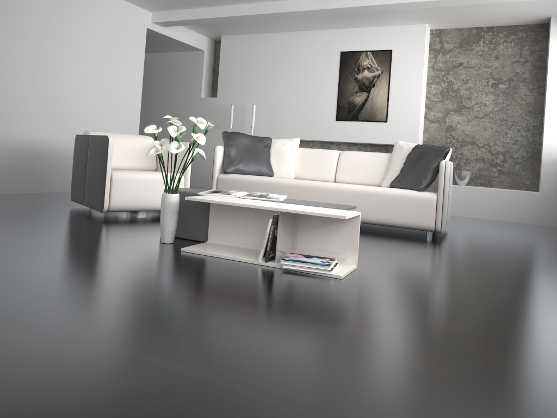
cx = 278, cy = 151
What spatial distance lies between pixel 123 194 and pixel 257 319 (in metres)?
2.45

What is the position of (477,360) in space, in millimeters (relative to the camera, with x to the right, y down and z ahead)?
(620, 648, 1489)

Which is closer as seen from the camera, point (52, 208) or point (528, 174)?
point (52, 208)

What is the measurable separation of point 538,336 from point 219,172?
351 centimetres

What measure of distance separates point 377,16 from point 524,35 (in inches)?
74.3

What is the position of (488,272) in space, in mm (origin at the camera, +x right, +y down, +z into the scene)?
(1222, 707, 2790)

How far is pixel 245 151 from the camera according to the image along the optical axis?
497 cm

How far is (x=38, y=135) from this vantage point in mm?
5291

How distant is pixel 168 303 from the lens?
182 cm

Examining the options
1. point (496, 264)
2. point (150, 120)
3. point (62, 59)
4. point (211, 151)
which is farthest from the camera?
point (150, 120)

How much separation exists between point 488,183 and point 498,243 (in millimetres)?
2448

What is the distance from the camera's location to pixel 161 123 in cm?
831

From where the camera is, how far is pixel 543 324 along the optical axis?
6.20 ft

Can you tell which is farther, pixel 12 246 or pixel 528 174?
pixel 528 174

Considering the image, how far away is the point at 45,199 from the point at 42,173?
72 centimetres

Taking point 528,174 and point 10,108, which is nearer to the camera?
point 10,108

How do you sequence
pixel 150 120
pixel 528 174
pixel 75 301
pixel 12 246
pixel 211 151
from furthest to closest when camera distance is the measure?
1. pixel 150 120
2. pixel 211 151
3. pixel 528 174
4. pixel 12 246
5. pixel 75 301

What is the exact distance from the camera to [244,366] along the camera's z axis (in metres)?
1.33

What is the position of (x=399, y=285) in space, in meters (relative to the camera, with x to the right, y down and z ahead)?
(0.59, 0.66, 2.35)

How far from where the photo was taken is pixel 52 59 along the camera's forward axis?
5.40m

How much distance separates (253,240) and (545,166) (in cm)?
437

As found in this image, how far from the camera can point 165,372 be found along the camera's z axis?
1256 millimetres

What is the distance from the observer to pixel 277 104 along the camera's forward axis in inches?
289
